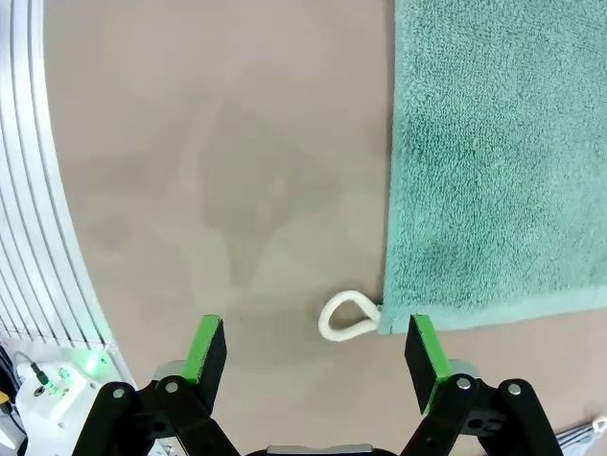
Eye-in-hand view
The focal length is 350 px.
true distance the point at (415,308) to the point at (275,224): 0.081 m
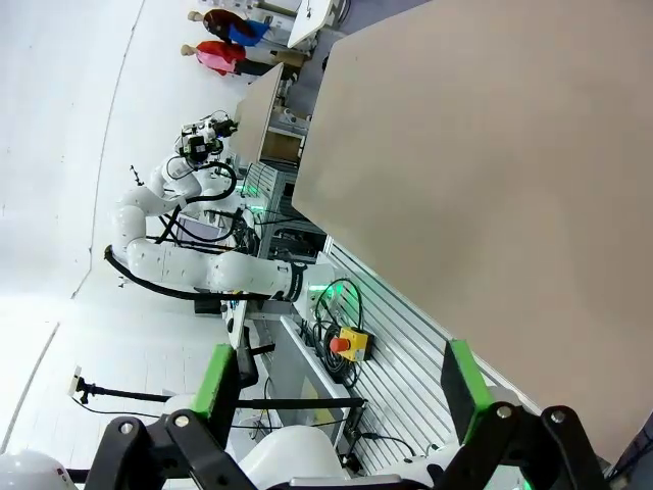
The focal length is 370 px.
true distance the point at (566,221) to the point at (512,238): 0.084 m
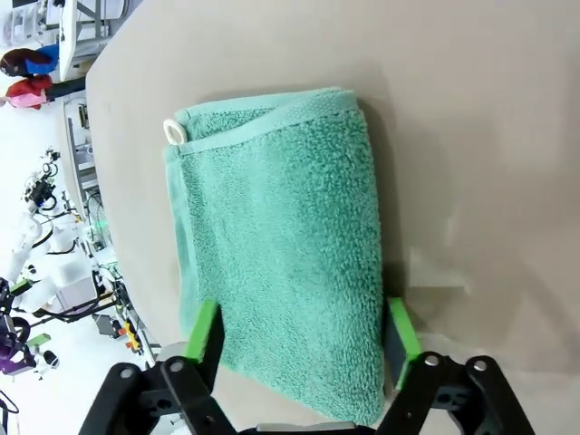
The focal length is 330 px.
true distance the point at (159,111) to the point at (447,232): 0.276 m
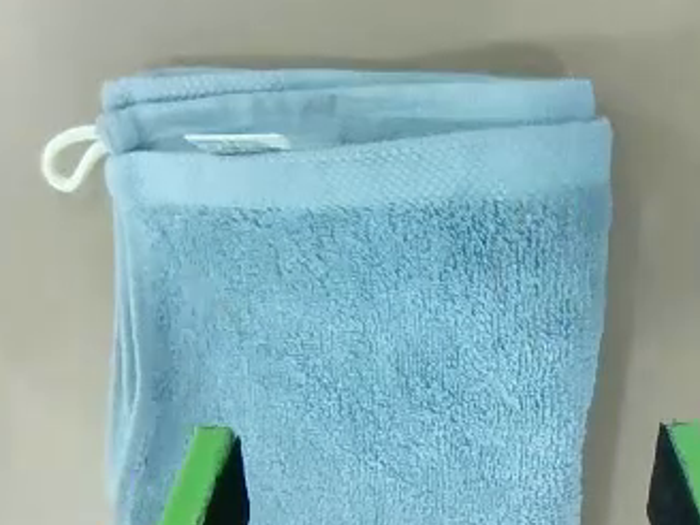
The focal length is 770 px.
true distance the point at (346,124) to the point at (466,449): 0.103 m
